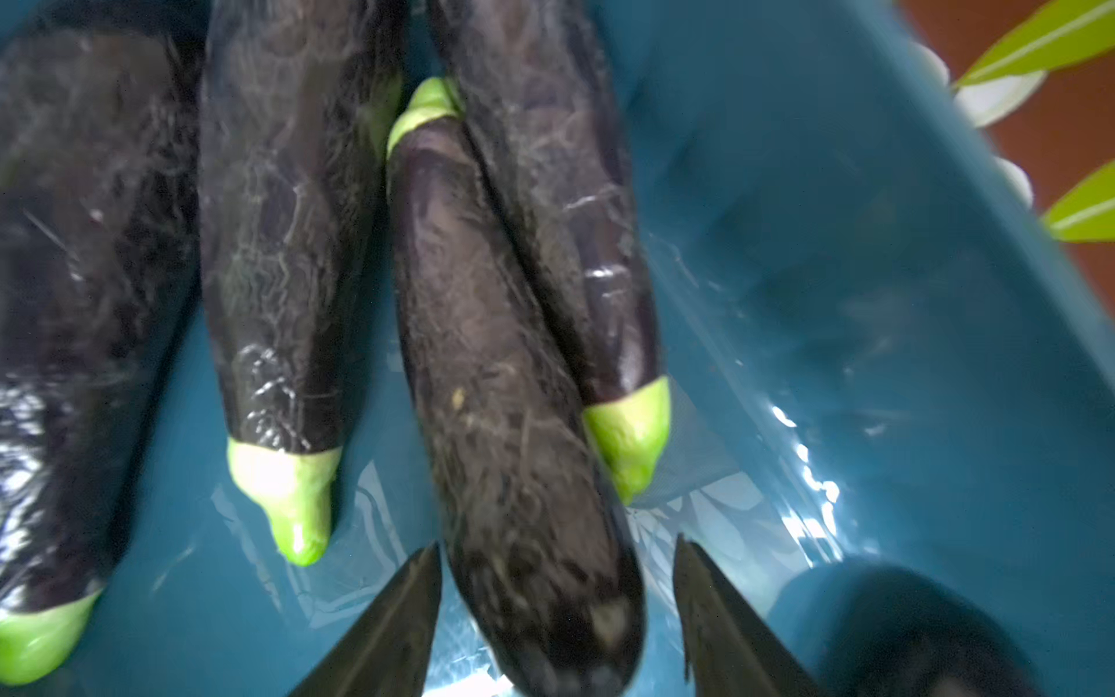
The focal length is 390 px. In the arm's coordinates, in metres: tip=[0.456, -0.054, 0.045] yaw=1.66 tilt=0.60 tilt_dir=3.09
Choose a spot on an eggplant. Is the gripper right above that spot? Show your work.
Eggplant: at (540, 548)
Spot straight below the gripper: (557, 570)
Offset right in the picture ≈ -0.005 m
Offset up in the picture ≈ 0.012 m
Picture right, in the arm's axes = (cos(yaw), sin(yaw)) = (cos(1.66), sin(1.66)) = (-0.089, 0.996)
Picture up, in the arm's axes = (-sin(yaw), cos(yaw)) = (-0.996, -0.089)
Move = offset right * picture right + offset up * picture up = -0.005 * (-0.089, 0.996) + 0.012 * (-0.996, -0.089) = (-0.012, -0.006) m
New position = tip + move = (0.456, -0.054) + (-0.012, -0.006) = (0.444, -0.060) m
Length of the move = sqrt((-0.012)^2 + (-0.006)^2) = 0.013 m
Lined up (within 0.02 m)? 0.013 < 0.02, so yes
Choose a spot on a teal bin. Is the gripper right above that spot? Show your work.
Teal bin: at (888, 473)
Spot straight below the gripper: (557, 570)
Offset right in the picture ≈ 0.097 m
Offset up in the picture ≈ 0.019 m
Picture right, in the arm's axes = (cos(yaw), sin(yaw)) = (cos(1.66), sin(1.66)) = (-0.089, 0.996)
Picture up, in the arm's axes = (-sin(yaw), cos(yaw)) = (-0.996, -0.089)
Move = offset right * picture right + offset up * picture up = 0.097 * (-0.089, 0.996) + 0.019 * (-0.996, -0.089) = (-0.028, 0.095) m
New position = tip + move = (0.456, -0.054) + (-0.028, 0.095) = (0.428, 0.041) m
Length of the move = sqrt((-0.028)^2 + 0.095^2) = 0.099 m
Lined up (within 0.02 m)? 0.099 >= 0.02, so no
